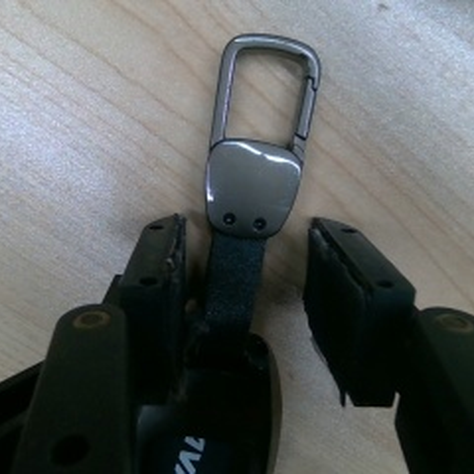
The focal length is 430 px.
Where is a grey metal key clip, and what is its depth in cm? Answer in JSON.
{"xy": [251, 180], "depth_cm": 8.3}
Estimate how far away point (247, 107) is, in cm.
9.8
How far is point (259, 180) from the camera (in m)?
0.08
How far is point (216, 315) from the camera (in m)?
0.09
